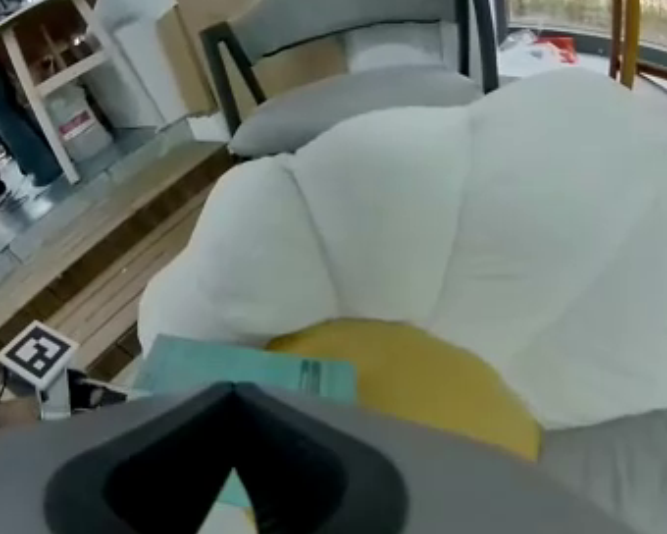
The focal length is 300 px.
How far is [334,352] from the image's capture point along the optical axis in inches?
18.01

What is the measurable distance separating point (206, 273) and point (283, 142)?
0.823ft

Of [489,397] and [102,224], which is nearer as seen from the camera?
[489,397]

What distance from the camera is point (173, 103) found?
111.7cm

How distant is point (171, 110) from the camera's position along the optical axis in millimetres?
1126

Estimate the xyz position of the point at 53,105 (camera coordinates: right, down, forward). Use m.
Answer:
(-1.401, -0.860, 0.947)

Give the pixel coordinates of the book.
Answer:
[236,372]

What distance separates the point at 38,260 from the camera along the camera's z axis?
74.2 cm

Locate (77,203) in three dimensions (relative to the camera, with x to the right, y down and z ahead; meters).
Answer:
(-1.026, -0.253, 0.889)

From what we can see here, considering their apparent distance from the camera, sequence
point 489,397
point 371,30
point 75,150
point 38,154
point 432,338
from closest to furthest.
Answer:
point 489,397, point 432,338, point 371,30, point 38,154, point 75,150

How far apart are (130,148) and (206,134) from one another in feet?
1.251

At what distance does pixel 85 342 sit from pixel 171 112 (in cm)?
109.4

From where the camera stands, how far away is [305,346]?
0.463 meters

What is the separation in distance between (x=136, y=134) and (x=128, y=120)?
260 millimetres

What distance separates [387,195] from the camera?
399 mm

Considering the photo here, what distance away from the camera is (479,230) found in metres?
0.384

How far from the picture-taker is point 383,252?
43.7cm

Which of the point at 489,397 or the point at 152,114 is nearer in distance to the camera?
the point at 489,397
